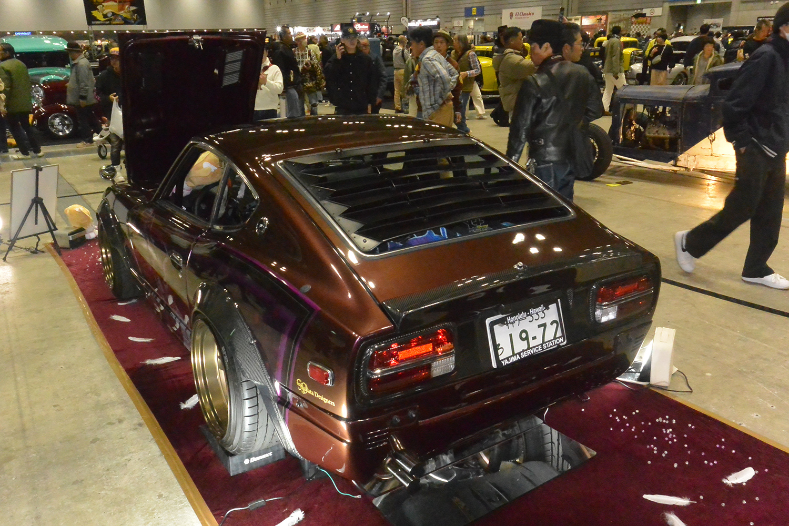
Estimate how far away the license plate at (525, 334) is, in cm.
215.3
